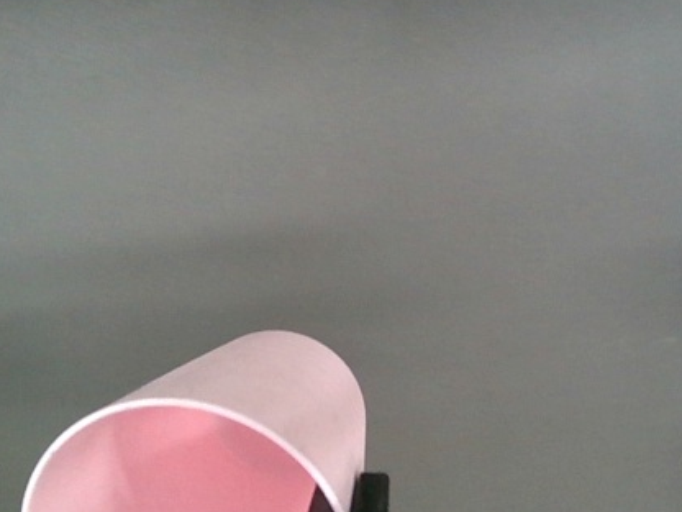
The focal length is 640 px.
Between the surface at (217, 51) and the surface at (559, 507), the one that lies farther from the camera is the surface at (559, 507).
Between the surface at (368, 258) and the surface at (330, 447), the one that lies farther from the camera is the surface at (368, 258).
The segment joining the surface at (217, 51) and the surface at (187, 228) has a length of 134 millimetres.
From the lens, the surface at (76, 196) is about 507 millimetres away.
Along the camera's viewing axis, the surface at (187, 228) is 504 millimetres out.
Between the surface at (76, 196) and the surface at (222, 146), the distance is 124 millimetres.
